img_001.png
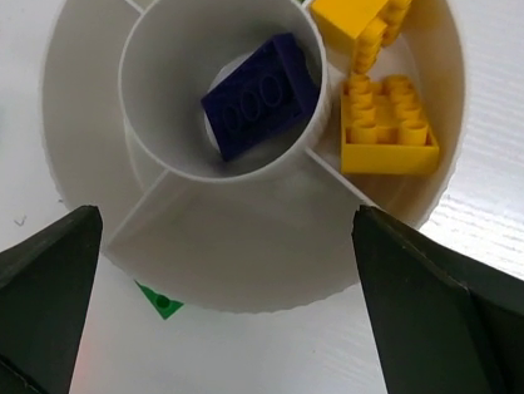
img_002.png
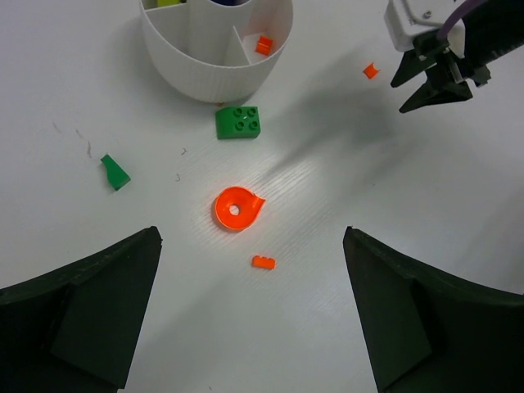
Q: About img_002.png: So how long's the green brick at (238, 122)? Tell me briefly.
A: It's 0.051 meters long.
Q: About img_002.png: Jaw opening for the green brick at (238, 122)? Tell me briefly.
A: It's about 0.036 meters across.
